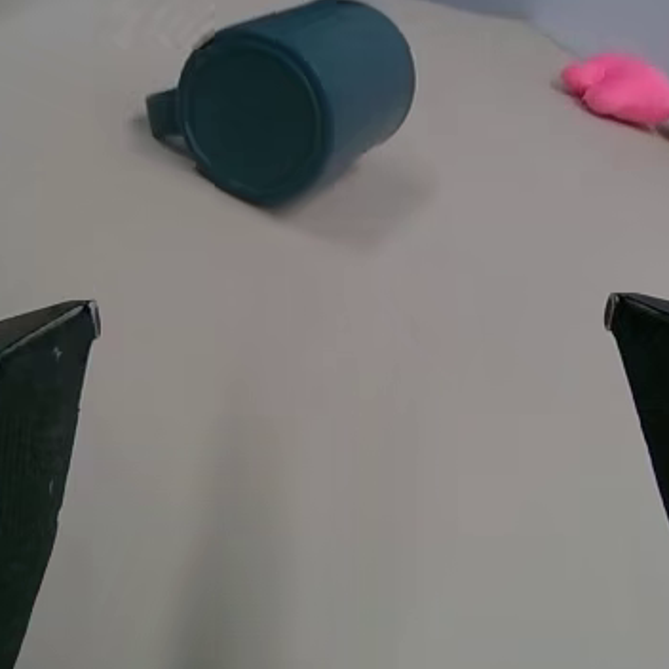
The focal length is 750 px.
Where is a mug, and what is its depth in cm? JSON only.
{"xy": [287, 95], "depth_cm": 29.7}
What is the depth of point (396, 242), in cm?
34.9
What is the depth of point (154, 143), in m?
0.357
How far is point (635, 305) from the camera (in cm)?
9.7
